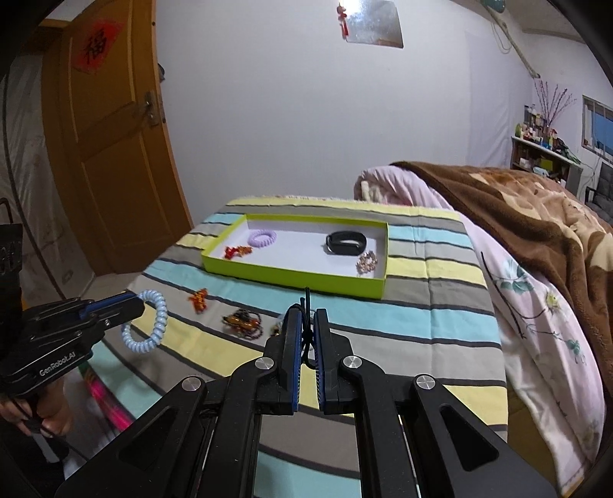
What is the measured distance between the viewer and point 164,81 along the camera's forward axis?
0.920m

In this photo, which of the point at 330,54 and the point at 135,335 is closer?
the point at 135,335

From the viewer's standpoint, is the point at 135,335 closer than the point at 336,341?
No

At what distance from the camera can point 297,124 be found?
1.230 metres

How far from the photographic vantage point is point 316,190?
148.7 cm

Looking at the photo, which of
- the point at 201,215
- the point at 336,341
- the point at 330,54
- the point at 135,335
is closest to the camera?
the point at 336,341

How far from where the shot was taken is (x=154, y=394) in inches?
7.54

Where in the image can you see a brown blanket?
(517, 206)

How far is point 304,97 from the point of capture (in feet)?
3.731

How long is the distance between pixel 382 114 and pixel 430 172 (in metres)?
0.847

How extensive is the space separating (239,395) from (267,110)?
1422 millimetres

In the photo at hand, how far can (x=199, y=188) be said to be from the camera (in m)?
1.367

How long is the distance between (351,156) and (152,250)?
136.5 cm

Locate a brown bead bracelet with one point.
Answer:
(243, 323)

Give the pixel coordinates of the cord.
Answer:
[307, 330]

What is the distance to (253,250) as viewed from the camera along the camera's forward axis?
409 millimetres

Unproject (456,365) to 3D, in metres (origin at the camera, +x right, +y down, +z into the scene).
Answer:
(0.162, 0.115, 0.193)

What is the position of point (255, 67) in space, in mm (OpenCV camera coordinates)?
(-276, -1066, 989)

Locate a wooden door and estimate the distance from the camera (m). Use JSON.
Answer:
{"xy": [115, 153], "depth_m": 0.844}

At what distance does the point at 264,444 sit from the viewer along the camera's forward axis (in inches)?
6.17

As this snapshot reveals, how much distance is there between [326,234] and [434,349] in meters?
0.278
